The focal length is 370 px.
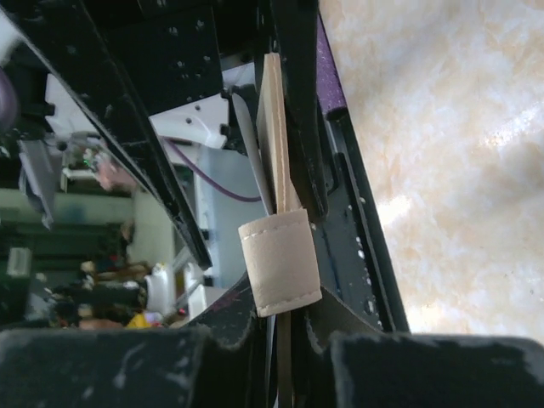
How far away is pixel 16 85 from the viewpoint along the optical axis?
0.38 meters

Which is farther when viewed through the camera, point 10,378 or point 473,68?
point 473,68

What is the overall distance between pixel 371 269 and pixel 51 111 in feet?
1.29

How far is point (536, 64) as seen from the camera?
283mm

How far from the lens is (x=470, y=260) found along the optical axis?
323mm

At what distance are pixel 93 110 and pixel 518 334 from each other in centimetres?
33.1

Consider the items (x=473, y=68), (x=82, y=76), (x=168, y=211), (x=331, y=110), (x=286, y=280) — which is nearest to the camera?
(x=286, y=280)

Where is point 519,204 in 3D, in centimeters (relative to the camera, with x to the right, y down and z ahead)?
(20.3, 0.0, 28.7)

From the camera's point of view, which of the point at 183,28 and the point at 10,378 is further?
the point at 183,28

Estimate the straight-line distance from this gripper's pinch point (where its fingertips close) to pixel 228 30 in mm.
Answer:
97

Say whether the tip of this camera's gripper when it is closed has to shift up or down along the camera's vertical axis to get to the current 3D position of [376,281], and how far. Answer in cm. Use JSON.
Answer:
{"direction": "down", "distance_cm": 7.0}

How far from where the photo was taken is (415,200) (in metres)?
0.38

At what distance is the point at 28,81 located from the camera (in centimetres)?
38.7

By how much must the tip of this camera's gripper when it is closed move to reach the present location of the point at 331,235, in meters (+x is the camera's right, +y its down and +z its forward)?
(0.078, 0.021, 0.351)

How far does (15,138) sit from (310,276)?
43.3cm

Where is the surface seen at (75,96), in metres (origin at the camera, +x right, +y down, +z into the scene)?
(-0.058, -0.032, 0.111)

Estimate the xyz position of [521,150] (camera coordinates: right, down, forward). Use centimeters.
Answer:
(20.6, -4.4, 28.9)

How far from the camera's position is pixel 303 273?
0.281ft

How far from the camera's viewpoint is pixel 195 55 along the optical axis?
153mm

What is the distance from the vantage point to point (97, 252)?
5.54 metres

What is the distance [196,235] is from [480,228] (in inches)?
11.02

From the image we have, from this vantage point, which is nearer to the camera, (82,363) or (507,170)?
(82,363)

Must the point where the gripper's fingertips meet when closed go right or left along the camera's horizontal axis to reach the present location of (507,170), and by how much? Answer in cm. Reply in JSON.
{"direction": "right", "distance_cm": 19.5}

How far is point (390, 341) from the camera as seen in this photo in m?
0.03

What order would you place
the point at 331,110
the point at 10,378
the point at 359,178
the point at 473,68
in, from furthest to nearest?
the point at 331,110, the point at 359,178, the point at 473,68, the point at 10,378

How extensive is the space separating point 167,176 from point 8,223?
6059mm

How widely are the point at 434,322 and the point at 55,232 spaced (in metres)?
5.92
